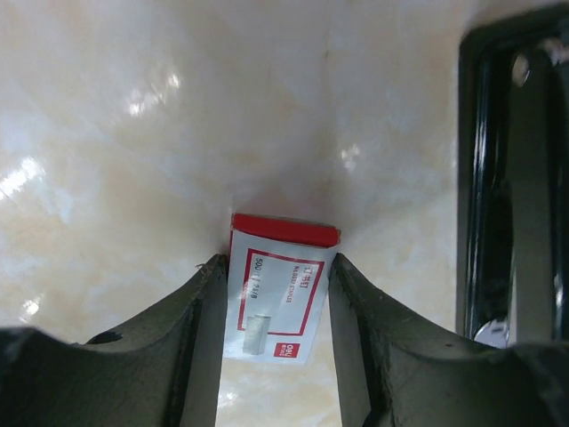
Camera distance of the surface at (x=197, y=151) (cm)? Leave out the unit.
12.4
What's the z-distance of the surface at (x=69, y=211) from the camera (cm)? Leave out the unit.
13.4
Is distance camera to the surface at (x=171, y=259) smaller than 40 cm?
yep
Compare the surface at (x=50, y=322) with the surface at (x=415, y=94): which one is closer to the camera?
surface at (x=415, y=94)
